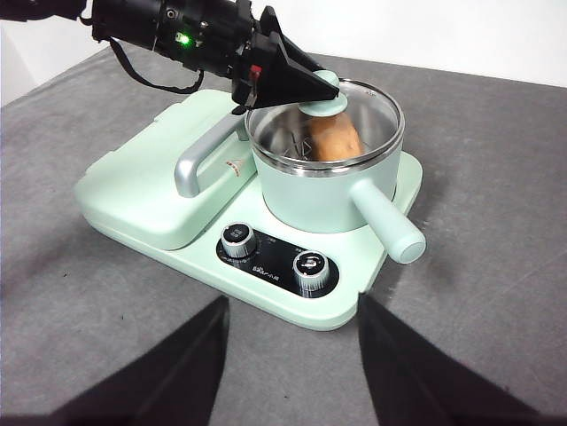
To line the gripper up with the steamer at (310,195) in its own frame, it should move 0.7 inches to the right and 1.9 inches down.
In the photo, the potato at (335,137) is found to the right of the gripper.
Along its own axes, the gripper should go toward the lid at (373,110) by 3.4 inches to the right and 0.8 inches up.
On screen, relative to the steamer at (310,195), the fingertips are lower.
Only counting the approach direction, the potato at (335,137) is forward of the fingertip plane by 11.4 inches.
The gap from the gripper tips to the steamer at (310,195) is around 10.0 inches.
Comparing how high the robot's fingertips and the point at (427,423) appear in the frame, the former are higher.
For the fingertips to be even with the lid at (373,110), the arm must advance 12.6 inches.
